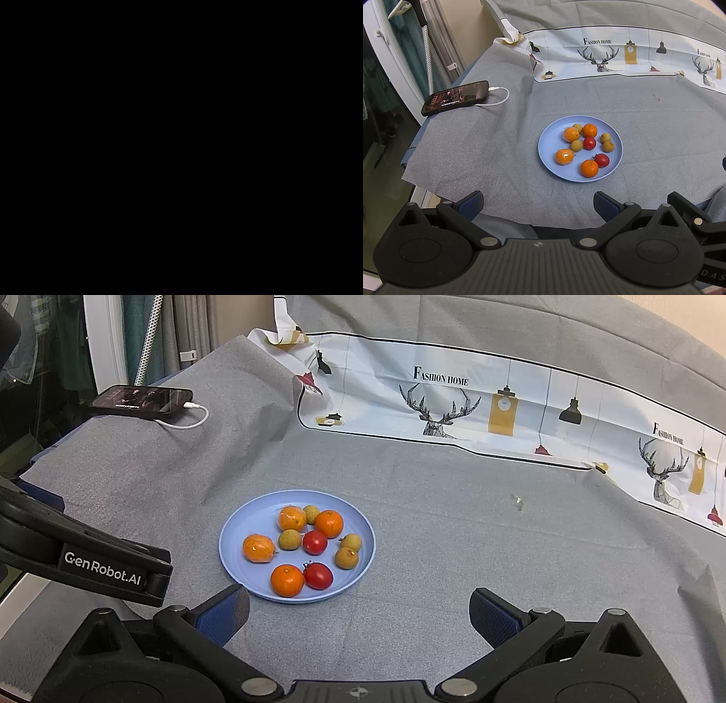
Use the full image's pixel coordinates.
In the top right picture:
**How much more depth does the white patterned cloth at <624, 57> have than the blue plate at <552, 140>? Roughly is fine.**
approx. 0.19 m

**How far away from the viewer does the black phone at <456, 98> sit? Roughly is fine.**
approx. 0.32 m

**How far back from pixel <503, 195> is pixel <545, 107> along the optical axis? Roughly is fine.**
approx. 0.23 m

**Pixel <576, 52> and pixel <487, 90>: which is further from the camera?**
pixel <576, 52>

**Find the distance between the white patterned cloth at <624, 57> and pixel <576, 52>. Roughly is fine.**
approx. 0.22 m

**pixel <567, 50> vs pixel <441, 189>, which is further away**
pixel <567, 50>

